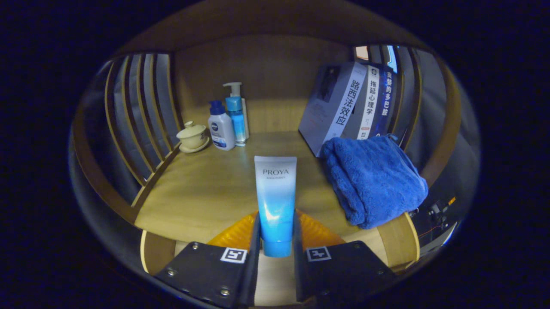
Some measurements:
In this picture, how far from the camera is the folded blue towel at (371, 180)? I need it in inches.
6.2 in

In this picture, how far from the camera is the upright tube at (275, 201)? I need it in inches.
4.8 in

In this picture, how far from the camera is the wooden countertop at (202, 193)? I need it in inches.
8.6 in

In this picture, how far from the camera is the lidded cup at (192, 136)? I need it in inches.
11.7 in

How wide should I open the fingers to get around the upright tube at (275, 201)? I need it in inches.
1.3 in

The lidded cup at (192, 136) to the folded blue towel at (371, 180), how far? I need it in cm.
37.8 cm

